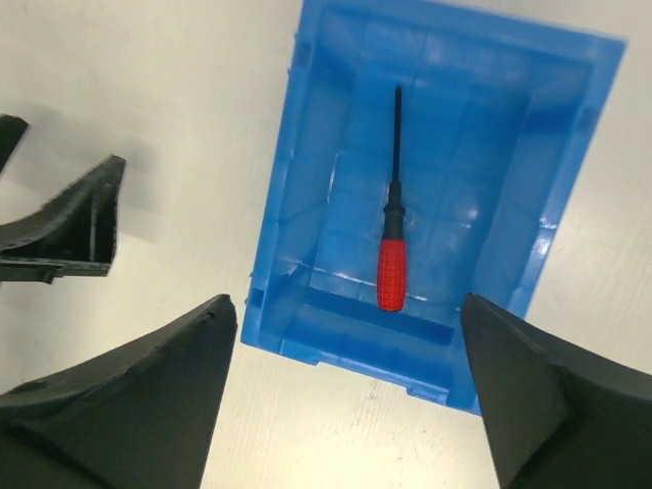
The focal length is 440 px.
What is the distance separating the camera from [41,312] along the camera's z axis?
441mm

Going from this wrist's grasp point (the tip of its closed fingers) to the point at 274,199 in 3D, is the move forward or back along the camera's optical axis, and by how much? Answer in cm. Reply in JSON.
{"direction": "forward", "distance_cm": 9.3}

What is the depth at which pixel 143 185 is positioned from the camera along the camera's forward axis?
39.0cm

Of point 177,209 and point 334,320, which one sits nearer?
point 334,320

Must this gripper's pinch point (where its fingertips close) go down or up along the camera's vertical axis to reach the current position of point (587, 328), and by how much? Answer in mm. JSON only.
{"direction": "down", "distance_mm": 46}

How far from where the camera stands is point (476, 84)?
299mm

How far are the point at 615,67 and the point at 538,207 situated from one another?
0.239ft

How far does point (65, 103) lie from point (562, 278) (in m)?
0.43

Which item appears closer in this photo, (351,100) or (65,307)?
(351,100)

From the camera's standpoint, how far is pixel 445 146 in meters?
0.32

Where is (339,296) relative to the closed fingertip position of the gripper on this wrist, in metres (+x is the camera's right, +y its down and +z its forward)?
(0.004, 0.024, 0.216)

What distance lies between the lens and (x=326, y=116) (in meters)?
0.28

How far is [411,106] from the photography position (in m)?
0.32

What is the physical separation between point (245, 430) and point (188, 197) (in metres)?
0.22

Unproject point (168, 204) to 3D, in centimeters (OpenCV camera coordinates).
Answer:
(-13.4, -3.4, 38.6)

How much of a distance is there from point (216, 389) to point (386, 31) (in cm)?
20.2

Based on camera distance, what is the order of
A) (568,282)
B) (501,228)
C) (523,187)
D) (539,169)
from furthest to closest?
1. (568,282)
2. (501,228)
3. (523,187)
4. (539,169)

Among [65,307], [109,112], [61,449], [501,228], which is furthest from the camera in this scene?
[65,307]

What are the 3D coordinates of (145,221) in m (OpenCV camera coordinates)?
(-0.158, -0.020, 0.395)

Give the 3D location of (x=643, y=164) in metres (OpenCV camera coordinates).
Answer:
(0.222, -0.056, 0.292)

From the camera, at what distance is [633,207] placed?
0.30 meters

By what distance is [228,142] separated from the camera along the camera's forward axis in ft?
1.19

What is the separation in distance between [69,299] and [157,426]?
396 mm

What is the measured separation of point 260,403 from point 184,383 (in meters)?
0.32

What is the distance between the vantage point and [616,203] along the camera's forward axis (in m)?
0.30

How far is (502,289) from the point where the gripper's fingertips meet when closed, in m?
0.14

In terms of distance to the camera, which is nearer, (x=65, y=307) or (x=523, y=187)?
(x=523, y=187)
